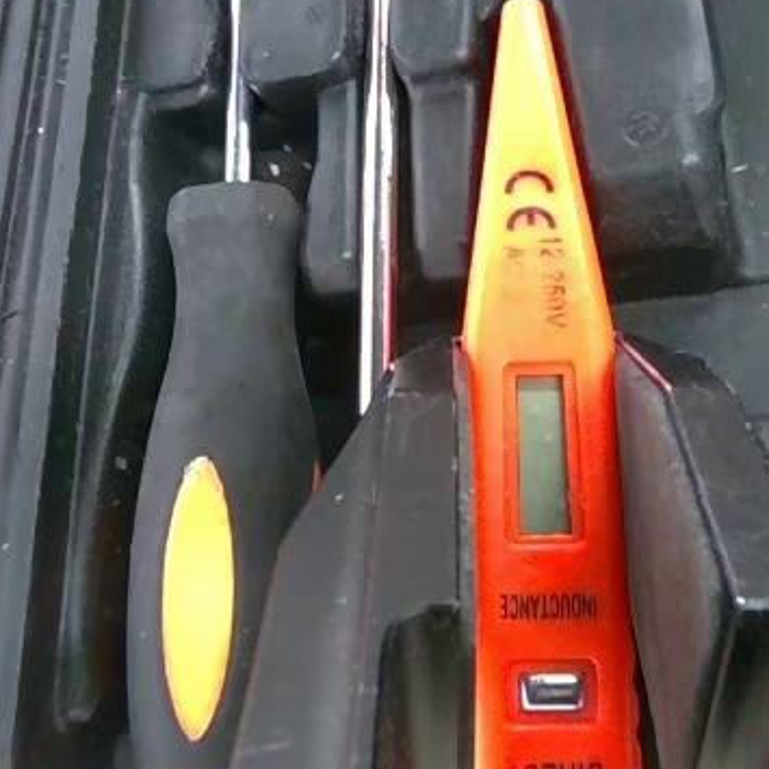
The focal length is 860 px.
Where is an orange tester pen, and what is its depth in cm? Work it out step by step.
Location: (536, 427)
Edges: (467, 356), (614, 352)
Apparent size = √((614 - 467)² + (356 - 352)²) = 147 px
Physical size ≈ 1.6 cm
Depth = focal length × physical size / apparent size = 860 × 1.6 / 147 = 9.4 cm
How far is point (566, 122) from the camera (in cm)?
10.4
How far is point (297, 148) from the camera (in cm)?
12.7
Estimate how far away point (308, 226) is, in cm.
11.8
